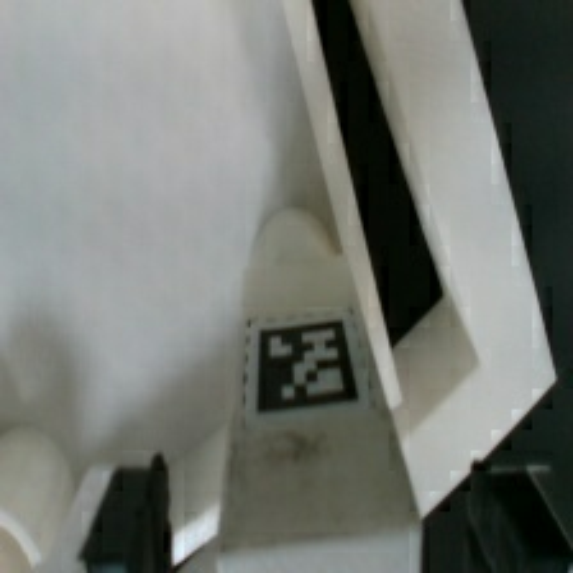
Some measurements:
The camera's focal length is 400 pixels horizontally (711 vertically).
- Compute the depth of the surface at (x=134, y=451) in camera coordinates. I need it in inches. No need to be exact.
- 6 inches
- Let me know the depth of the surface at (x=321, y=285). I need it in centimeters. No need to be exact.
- 11 centimeters
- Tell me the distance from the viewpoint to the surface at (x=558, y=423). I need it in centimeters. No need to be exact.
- 17 centimeters
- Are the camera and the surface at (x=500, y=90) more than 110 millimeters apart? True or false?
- true
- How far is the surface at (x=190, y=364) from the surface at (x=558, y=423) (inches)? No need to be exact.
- 6 inches
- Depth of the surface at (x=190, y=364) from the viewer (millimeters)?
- 155 millimeters
